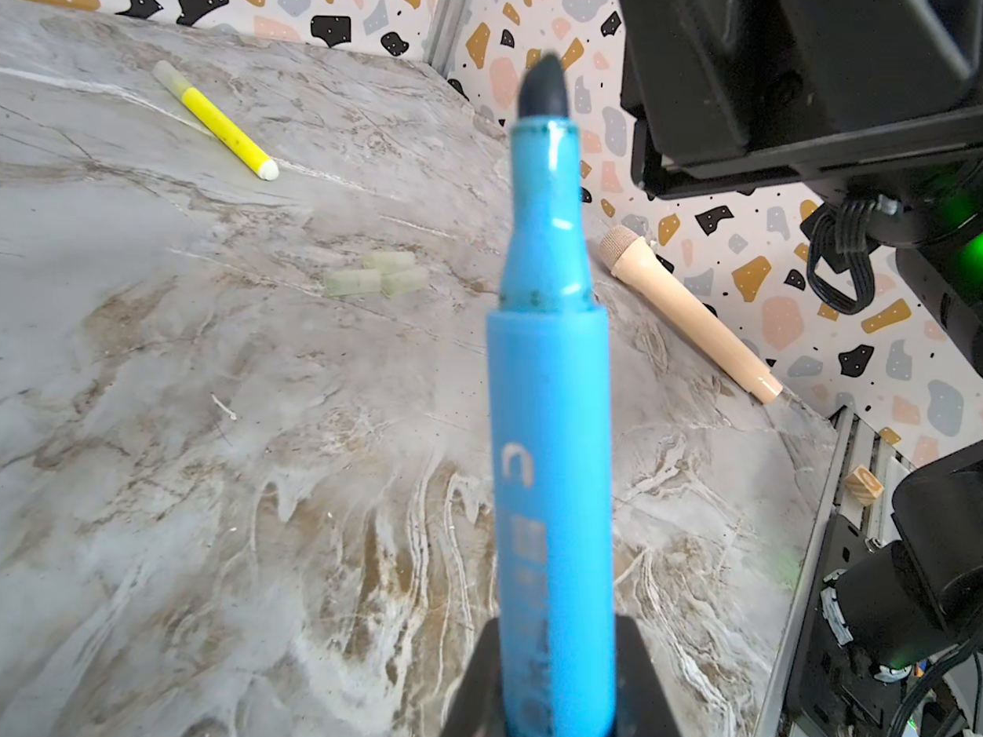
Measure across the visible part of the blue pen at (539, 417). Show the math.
Actual size ≈ 1.4 cm
Edge pixels: (491, 419), (610, 415)
Size in the image = √((610 − 491)² + (419 − 415)²) = 119 px
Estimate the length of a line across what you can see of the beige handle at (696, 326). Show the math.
Actual size ≈ 20.6 cm
Edge pixels: (623, 252), (770, 401)
Size in the image = √((770 − 623)² + (401 − 252)²) = 209 px
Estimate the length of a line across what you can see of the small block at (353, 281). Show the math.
Actual size ≈ 3.8 cm
Edge pixels: (323, 284), (381, 279)
Size in the image = √((381 − 323)² + (284 − 279)²) = 58 px
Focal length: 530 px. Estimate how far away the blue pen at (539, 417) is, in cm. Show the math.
Depth = focal length × actual size ÷ size in the image = 530 × 1.4 ÷ 119 = 6.2 cm
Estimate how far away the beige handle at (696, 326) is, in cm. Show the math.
Depth = focal length × actual size ÷ size in the image = 530 × 20.6 ÷ 209 = 52.2 cm
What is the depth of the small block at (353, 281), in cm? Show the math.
Depth = focal length × actual size ÷ size in the image = 530 × 3.8 ÷ 58 = 34.7 cm
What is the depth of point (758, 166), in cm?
11.7
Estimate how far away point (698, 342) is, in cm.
55.1
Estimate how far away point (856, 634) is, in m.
0.35
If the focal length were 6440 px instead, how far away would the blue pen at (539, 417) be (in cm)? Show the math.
Depth = focal length × actual size ÷ size in the image = 6440 × 1.4 ÷ 119 = 75.8 cm
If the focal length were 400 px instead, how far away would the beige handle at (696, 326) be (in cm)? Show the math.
Depth = focal length × actual size ÷ size in the image = 400 × 20.6 ÷ 209 = 39.4 cm
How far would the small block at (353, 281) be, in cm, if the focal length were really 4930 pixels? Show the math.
Depth = focal length × actual size ÷ size in the image = 4930 × 3.8 ÷ 58 = 323.0 cm
